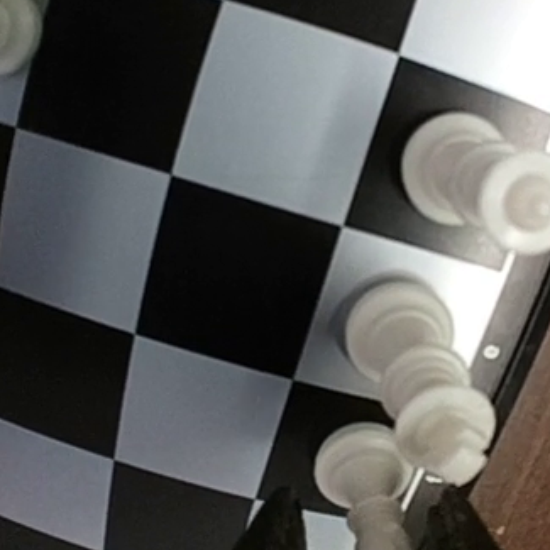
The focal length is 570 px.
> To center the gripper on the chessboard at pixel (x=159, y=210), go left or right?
left
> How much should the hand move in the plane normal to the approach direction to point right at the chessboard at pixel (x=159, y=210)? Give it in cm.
left: 3.7 and up: 4.8
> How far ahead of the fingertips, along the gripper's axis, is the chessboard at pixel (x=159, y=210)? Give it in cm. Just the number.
2.5
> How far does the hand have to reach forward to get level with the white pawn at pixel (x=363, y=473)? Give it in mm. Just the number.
8
